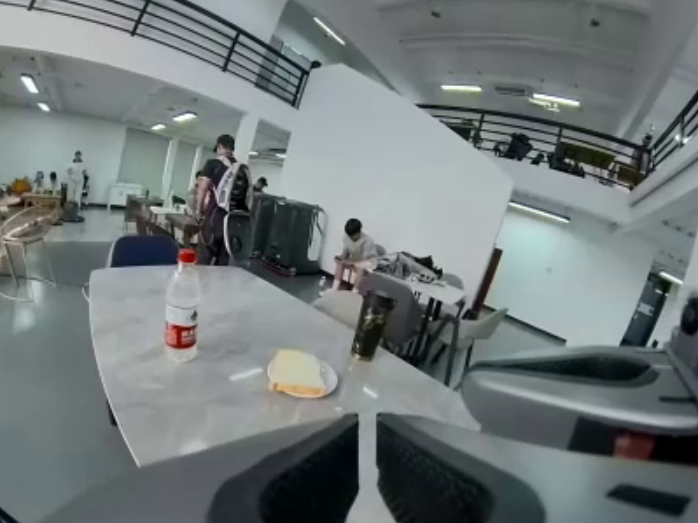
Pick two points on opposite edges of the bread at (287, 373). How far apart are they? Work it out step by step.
Actual size ≈ 11.1 cm
Edges: (268, 373), (321, 373)
Size in the image = 321 − 268 = 53 px
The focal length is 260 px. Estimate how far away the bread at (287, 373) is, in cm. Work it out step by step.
Distance = focal length × actual size / size in the image = 260 × 11.1 / 53 = 54.5 cm
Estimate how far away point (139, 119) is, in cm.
416.8
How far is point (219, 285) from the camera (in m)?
0.884
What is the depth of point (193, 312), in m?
0.450
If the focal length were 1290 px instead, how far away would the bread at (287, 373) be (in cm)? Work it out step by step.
Distance = focal length × actual size / size in the image = 1290 × 11.1 / 53 = 270.2 cm
